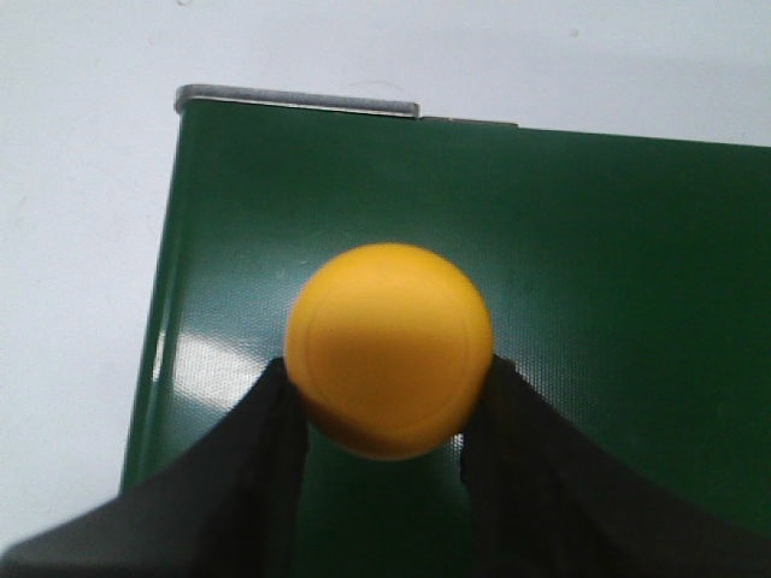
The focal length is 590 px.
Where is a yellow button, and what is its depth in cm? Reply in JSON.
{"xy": [389, 343], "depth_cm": 11.2}
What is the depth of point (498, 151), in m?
0.203
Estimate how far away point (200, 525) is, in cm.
6.1
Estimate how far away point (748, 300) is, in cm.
19.6
